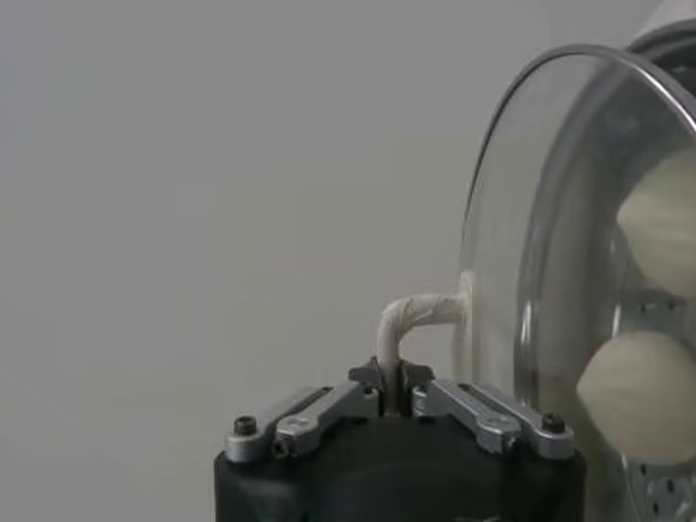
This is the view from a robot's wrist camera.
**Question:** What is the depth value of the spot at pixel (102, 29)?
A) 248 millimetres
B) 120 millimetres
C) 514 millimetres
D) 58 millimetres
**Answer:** C

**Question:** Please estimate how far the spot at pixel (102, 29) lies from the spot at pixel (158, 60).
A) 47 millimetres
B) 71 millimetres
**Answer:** B

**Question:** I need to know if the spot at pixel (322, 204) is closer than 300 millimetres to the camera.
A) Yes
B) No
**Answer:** B

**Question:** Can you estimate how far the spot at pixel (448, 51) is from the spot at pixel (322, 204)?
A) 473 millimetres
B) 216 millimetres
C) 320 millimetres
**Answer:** B

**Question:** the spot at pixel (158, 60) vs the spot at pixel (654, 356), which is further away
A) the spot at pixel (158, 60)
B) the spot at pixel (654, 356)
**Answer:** A

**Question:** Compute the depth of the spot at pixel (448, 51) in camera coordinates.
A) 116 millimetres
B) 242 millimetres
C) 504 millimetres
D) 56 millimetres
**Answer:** C

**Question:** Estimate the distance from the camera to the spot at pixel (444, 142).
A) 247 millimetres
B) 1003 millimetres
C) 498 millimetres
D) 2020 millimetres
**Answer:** C

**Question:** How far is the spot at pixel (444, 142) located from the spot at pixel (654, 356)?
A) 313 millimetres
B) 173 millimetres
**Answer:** A

